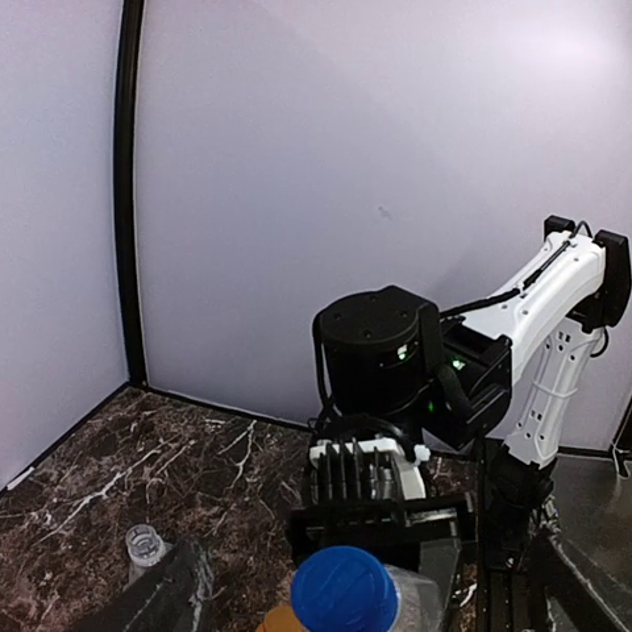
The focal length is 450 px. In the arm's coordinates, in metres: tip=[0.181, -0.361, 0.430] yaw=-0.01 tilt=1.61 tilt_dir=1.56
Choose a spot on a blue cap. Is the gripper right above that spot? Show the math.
Blue cap: pixel (341, 589)
Going straight down, the gripper lands at: (359, 630)
Gap right in the picture ≈ -0.006 m
Gap up in the picture ≈ 0.012 m
Picture right, in the arm's axes = (cos(yaw), sin(yaw)) = (cos(-0.01), sin(-0.01)) = (1.000, -0.010)
Picture up, in the arm's axes = (-sin(yaw), cos(yaw)) = (0.010, 1.000)
Move = gap right × picture right + gap up × picture up = -0.006 × (1.000, -0.010) + 0.012 × (0.010, 1.000) = (-0.006, 0.012) m
Target = tip + move = (0.181, -0.361) + (-0.006, 0.012) = (0.175, -0.349) m
Length of the move = √((-0.006)² + 0.012²) = 0.013 m
Lined up (within 0.02 m)? 0.013 < 0.02, so yes
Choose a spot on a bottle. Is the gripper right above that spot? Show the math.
Bottle: pixel (145, 547)
Going straight down, the gripper lands at: (359, 630)
Gap right in the picture ≈ -0.161 m
Gap up in the picture ≈ 0.150 m
Picture right, in the arm's axes = (cos(yaw), sin(yaw)) = (cos(-0.01), sin(-0.01)) = (1.000, -0.010)
Picture up, in the arm's axes = (-sin(yaw), cos(yaw)) = (0.010, 1.000)
Move = gap right × picture right + gap up × picture up = -0.161 × (1.000, -0.010) + 0.150 × (0.010, 1.000) = (-0.160, 0.152) m
Target = tip + move = (0.181, -0.361) + (-0.160, 0.152) = (0.021, -0.209) m
Length of the move = √((-0.160)² + 0.152²) = 0.221 m
Lined up (within 0.02 m)? 0.221 ≥ 0.02, so no
